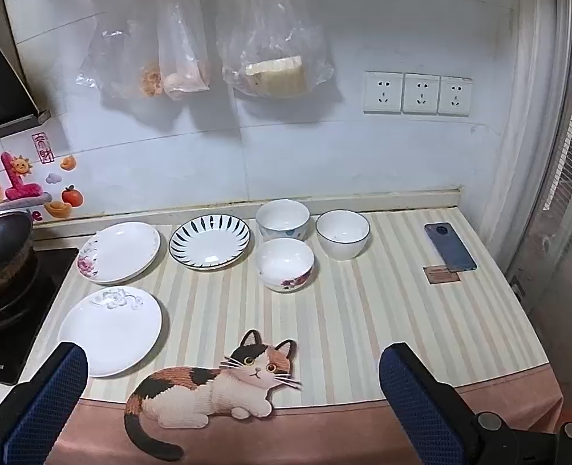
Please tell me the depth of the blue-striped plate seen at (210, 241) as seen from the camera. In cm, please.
78.7 cm
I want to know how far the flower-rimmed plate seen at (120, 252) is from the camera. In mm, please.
763 mm
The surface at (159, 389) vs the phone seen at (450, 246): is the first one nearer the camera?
Yep
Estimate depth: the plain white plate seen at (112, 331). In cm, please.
58.3 cm
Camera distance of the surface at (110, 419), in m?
0.442 m
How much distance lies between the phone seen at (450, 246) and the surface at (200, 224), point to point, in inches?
23.0 in
